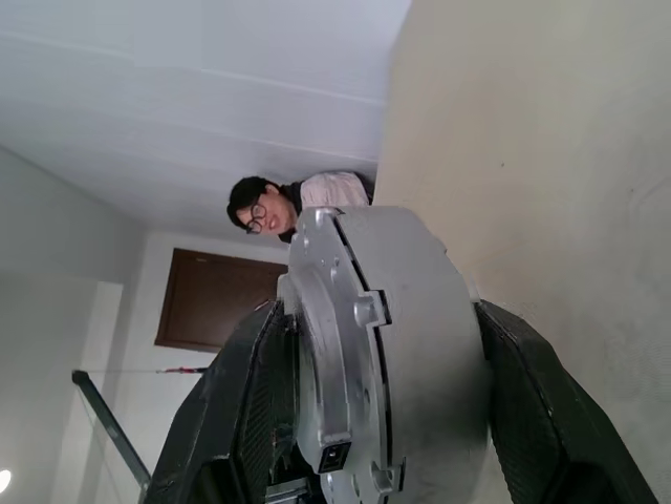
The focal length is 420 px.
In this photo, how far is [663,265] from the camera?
14.7cm

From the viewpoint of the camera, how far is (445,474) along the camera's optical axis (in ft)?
0.276

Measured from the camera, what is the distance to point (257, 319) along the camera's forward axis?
0.086 m

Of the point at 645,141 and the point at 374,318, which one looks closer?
the point at 374,318

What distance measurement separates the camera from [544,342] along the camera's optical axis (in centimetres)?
7.7

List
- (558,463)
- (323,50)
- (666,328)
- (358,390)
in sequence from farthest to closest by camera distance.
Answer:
(323,50) > (666,328) > (358,390) > (558,463)

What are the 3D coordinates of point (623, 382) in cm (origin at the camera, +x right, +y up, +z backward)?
(11.1, -4.9, -15.5)

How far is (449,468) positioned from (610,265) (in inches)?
5.24

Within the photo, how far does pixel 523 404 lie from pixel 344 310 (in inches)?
1.49

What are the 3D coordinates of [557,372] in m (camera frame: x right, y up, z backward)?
(0.040, -0.021, -0.071)

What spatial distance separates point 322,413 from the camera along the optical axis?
3.47 inches

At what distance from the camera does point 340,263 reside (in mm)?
92

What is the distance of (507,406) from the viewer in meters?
0.077

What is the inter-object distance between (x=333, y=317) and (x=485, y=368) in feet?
0.108

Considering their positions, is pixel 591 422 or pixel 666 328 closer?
pixel 591 422

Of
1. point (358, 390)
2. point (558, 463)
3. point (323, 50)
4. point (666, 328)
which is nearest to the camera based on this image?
point (558, 463)

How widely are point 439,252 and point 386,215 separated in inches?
0.63

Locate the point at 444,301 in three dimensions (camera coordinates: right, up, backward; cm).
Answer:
(2.4, -1.0, -8.6)

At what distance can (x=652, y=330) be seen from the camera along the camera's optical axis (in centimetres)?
14.7

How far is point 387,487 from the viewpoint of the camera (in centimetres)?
8.2

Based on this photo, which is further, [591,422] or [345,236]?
[345,236]
